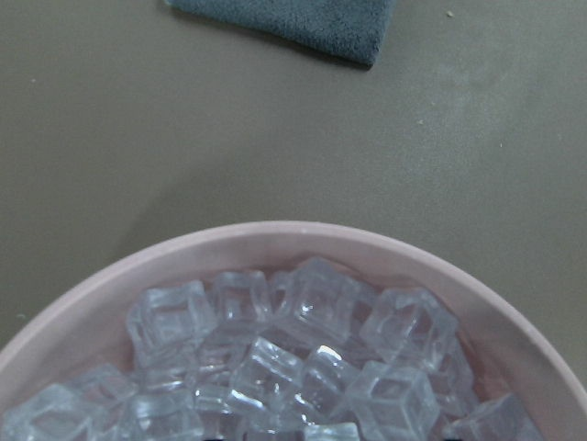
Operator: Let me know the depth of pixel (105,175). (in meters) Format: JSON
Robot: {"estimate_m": 0.223}
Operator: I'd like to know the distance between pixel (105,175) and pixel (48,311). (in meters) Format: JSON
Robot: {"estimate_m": 0.122}
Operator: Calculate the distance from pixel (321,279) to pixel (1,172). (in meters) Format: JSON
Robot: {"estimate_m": 0.182}
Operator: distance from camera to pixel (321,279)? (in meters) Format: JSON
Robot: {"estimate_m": 0.155}
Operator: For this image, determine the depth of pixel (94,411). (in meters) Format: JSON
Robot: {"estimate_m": 0.139}
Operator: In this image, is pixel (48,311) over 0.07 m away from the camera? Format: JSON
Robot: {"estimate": true}
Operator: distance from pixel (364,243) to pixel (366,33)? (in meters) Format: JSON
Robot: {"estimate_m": 0.142}
